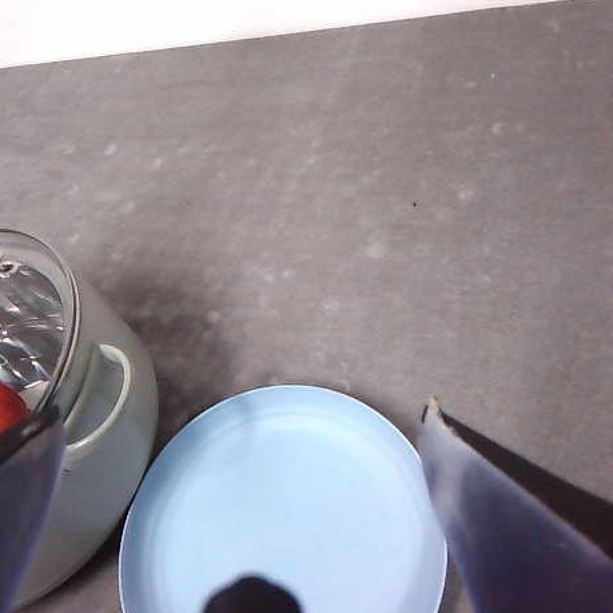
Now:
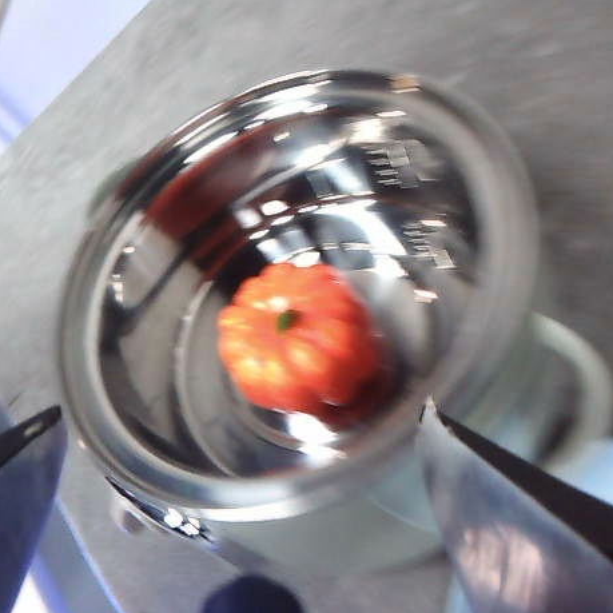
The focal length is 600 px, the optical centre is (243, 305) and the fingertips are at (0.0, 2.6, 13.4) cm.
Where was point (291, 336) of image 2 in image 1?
out of view
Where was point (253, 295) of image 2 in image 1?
out of view
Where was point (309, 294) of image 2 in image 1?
out of view
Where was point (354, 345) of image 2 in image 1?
[3, 415]
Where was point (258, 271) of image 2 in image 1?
out of view
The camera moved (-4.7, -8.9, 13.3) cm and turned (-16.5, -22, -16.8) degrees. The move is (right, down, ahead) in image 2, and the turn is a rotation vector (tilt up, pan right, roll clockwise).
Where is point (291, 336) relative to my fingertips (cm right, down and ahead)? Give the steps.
In image 1: out of view, so can't triangulate
Estimated depth ~ 29.0 cm
Right of the camera = (x - centre x) * depth / focal length = (291 - 243) * 29.0 / 600 = 2.3 cm
Down from the camera = (y - centre y) * depth / focal length = (336 - 305) * 29.0 / 600 = 1.5 cm
Offset = (right, down, depth) - fingertips = (2.3, 1.5, 29.0) - (0.0, 2.6, 13.4) = (2.3, -1.1, 15.6) cm
Between the fingers? no
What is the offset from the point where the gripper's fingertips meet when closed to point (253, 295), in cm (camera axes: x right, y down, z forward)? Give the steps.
In image 1: out of view, so can't triangulate
Estimated depth ~ 31.2 cm
Right of the camera = (x - centre x) * depth / focal length = (253 - 243) * 31.2 / 600 = 0.5 cm
Down from the camera = (y - centre y) * depth / focal length = (295 - 305) * 31.2 / 600 = -0.5 cm
Offset = (right, down, depth) - fingertips = (0.5, -0.5, 31.2) - (0.0, 2.6, 13.4) = (0.5, -3.1, 17.8) cm
Between the fingers? no
